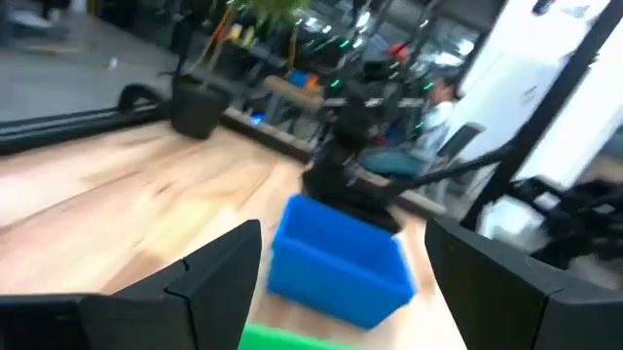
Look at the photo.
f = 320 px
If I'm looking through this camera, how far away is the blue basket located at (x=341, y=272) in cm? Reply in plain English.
It's roughly 29.9 cm from the lens.
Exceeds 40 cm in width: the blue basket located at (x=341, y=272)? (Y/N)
N.
